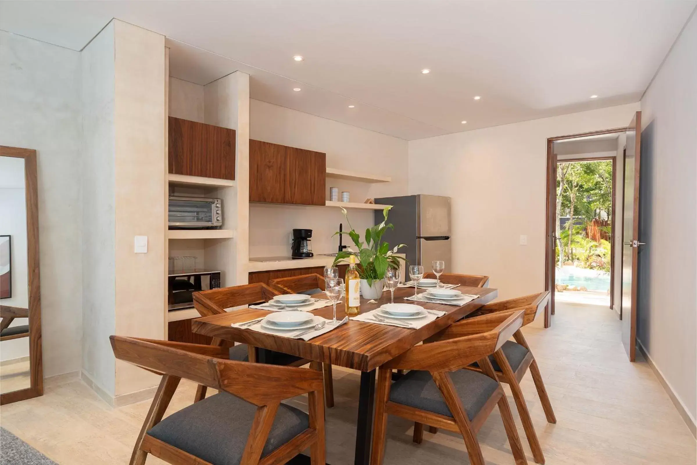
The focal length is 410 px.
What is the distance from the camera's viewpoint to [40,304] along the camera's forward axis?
286cm

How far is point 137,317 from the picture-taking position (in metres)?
2.71

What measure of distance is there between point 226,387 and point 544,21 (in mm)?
2726

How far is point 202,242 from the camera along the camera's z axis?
3.67 meters

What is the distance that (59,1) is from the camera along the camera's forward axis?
232cm

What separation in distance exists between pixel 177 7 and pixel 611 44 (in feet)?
9.40

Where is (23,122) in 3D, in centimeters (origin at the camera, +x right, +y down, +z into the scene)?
(-223, -76, 284)

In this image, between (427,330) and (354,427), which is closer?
(427,330)

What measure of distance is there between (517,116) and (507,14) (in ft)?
8.32

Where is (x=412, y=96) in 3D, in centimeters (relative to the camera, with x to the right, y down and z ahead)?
(62, -132, 404)

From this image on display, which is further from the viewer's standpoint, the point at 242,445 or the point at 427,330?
the point at 427,330

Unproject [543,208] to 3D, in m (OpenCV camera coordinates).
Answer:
(2.29, -0.28, 4.87)

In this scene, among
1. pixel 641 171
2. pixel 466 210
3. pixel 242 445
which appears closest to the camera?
pixel 242 445

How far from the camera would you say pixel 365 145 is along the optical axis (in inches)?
212

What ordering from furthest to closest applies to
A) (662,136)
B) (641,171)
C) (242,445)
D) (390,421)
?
(641,171), (662,136), (390,421), (242,445)

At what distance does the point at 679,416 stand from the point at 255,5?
3.52 metres

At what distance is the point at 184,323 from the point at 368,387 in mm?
2025

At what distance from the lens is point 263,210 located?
4.17 meters

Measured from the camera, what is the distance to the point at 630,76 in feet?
11.5

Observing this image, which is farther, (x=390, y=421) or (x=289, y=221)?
(x=289, y=221)

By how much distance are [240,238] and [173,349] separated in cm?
220

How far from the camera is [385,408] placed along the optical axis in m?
1.68

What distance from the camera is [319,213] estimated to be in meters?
4.80
